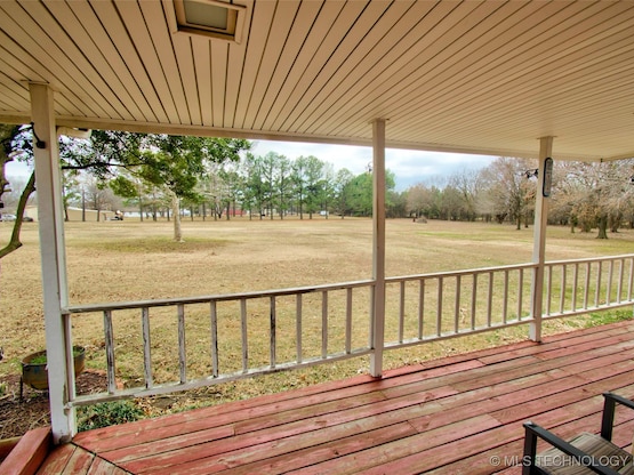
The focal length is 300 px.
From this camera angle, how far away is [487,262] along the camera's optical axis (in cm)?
948

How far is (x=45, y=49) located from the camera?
1387 millimetres

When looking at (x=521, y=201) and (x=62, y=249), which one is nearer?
(x=62, y=249)

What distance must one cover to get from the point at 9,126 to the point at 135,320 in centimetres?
391

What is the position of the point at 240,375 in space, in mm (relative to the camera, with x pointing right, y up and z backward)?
(-566, -1026, -2259)

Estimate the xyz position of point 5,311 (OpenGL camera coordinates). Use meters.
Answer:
(-5.30, -1.25, -5.29)

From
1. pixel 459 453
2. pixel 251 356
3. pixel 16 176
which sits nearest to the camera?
pixel 459 453

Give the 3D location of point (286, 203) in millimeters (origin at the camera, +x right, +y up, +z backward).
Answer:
(-1390, 1545, -13821)

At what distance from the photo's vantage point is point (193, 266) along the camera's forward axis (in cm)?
871

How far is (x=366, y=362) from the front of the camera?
162 inches

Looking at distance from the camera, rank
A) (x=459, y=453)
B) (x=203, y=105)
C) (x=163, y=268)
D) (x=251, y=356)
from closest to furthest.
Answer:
(x=459, y=453) < (x=203, y=105) < (x=251, y=356) < (x=163, y=268)

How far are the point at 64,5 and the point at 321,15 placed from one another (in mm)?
905

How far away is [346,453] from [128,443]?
1.37 metres

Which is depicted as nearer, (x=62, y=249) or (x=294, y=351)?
(x=62, y=249)

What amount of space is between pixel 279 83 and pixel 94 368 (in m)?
4.18

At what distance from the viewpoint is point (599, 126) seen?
261cm

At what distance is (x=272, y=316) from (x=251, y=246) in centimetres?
904

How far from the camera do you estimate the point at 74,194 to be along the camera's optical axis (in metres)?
7.17

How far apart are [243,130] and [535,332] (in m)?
3.74

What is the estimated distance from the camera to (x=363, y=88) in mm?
1829

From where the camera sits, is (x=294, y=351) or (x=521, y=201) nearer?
(x=294, y=351)

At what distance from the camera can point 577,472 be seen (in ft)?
4.11

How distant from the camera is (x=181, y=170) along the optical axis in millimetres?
6171
